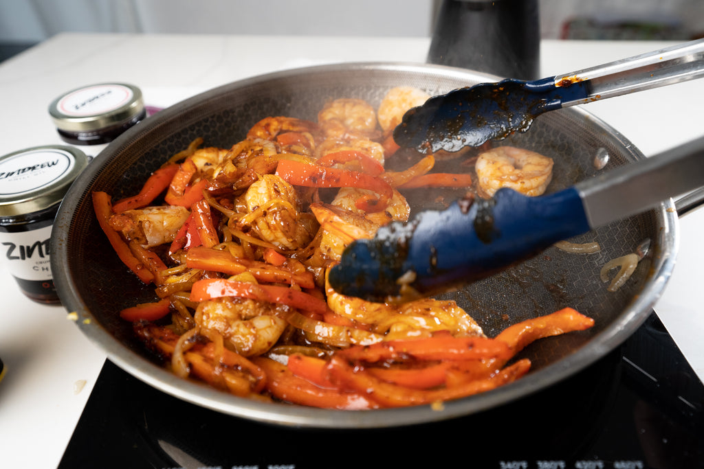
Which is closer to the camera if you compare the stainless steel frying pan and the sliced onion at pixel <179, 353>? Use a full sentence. The nearer to the camera, of the stainless steel frying pan and the sliced onion at pixel <179, 353>, is the sliced onion.
